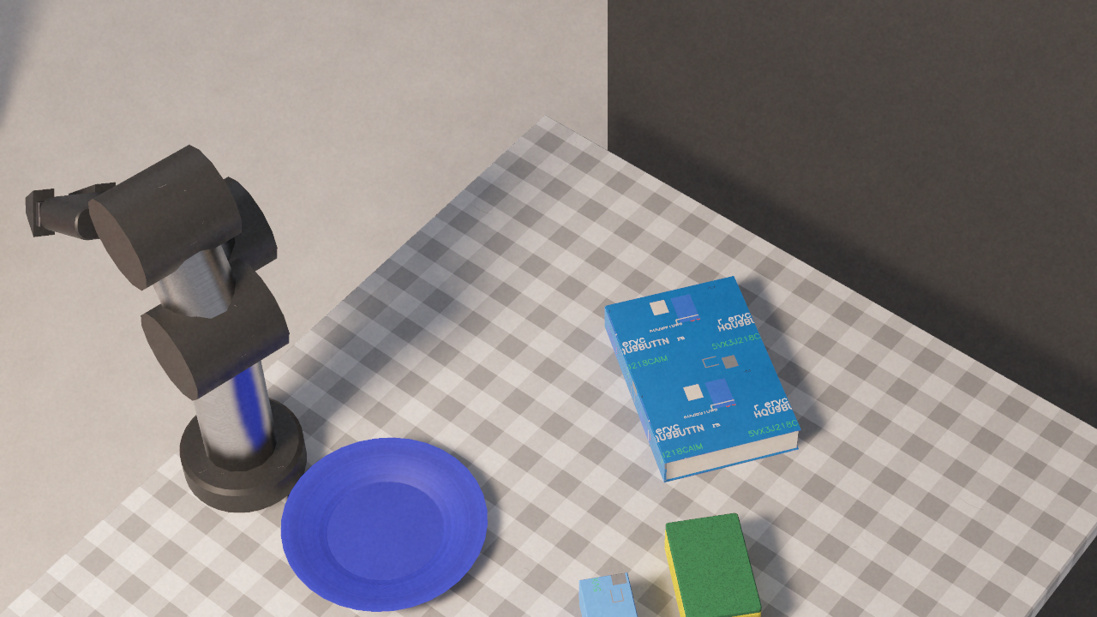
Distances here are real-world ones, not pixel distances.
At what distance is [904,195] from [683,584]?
0.516 metres

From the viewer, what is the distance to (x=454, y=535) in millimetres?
1922

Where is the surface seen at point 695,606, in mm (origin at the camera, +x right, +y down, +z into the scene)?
(124, 252, 1837)

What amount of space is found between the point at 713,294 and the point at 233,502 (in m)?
0.490

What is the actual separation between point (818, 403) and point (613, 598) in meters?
0.305

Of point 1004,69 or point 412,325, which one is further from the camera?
point 412,325

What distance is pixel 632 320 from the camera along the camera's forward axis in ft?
6.693

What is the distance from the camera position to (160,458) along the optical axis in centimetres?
280.1

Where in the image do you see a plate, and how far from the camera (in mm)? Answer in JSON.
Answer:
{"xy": [384, 524], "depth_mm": 1936}

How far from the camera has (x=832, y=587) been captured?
1.890 metres

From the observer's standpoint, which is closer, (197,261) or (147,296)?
(197,261)

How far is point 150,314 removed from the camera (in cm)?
179.4

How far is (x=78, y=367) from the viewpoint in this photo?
9.505ft

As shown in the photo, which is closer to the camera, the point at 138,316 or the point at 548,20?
the point at 138,316

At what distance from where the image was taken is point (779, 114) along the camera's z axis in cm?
219.8

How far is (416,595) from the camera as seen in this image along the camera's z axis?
6.160 feet

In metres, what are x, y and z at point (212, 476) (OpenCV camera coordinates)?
(-0.299, 0.149, 1.935)

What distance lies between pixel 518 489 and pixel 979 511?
411 millimetres
